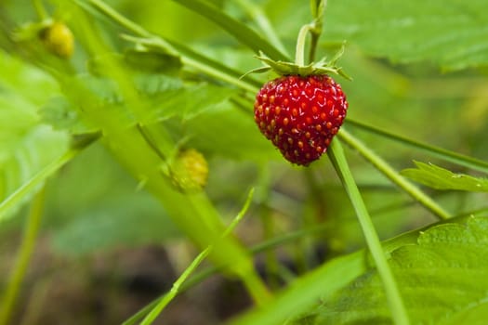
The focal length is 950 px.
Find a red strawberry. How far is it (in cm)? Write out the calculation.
Pixel: (300, 114)
Endpoints: (261, 132), (345, 96)
Size in pixels = √((345 - 261)² + (132 - 96)²) = 91 px
True size ≈ 1.4 cm
Depth = focal length · true size / size in pixels = 950 · 1.4 / 91 = 14.6 cm
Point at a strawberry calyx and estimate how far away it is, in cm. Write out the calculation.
Pixel: (299, 68)
Endpoints: (243, 76), (340, 67)
Size in pixels = √((340 - 243)² + (76 - 67)²) = 97 px
True size ≈ 1.5 cm
Depth = focal length · true size / size in pixels = 950 · 1.5 / 97 = 14.7 cm
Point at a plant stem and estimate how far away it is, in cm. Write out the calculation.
Pixel: (393, 175)
Endpoints: (339, 131), (446, 218)
Size in pixels = √((446 - 339)² + (218 - 131)²) = 138 px
True size ≈ 2.3 cm
Depth = focal length · true size / size in pixels = 950 · 2.3 / 138 = 15.8 cm
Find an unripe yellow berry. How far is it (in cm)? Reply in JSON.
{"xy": [190, 171], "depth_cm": 16.9}
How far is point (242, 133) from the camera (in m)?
0.209
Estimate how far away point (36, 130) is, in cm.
23.0
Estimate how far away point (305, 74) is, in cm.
14.8
